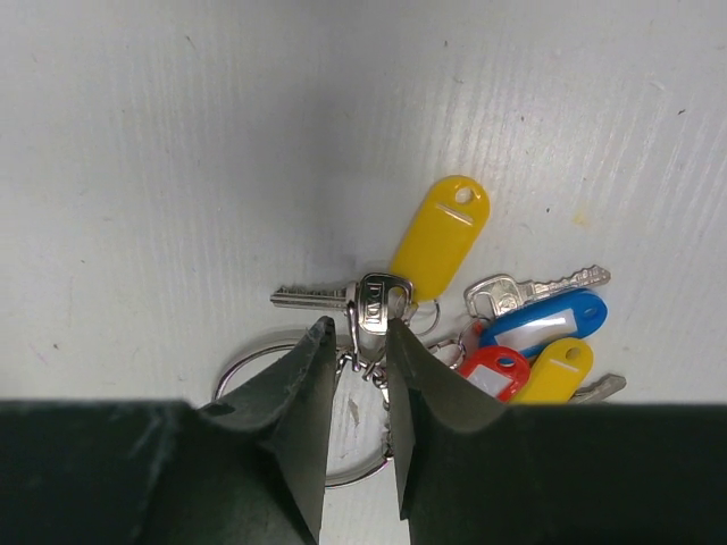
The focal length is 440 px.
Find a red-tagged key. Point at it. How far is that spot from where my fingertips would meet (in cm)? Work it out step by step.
Where the fingertips would meet: at (361, 328), depth: about 14.9 cm
Red-tagged key: at (498, 369), depth: about 16.5 cm
Ahead = object depth - fingertip depth = 16.5 - 14.9 = 1.6 cm
Right of the fingertips: about 5.1 cm
Down from the fingertips: about 1.7 cm
Total distance = sqrt(ahead^2 + right^2 + down^2) = sqrt(1.6^2 + 5.1^2 + 1.7^2) = 5.6 cm
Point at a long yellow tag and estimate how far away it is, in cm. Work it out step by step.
Position in the image: (452, 215)
Opposite edges: (412, 282), (473, 179)
Size in the image = sqrt((473 - 412)^2 + (282 - 179)^2) = 120 px
Real size: about 4.2 cm
Depth = focal length * real size / size in the image = 440 * 4.2 / 120 = 15.4 cm
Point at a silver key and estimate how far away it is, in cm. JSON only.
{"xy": [508, 295], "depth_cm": 16.7}
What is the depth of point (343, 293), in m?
0.168
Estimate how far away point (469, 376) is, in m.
0.170
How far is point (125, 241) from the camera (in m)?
0.161
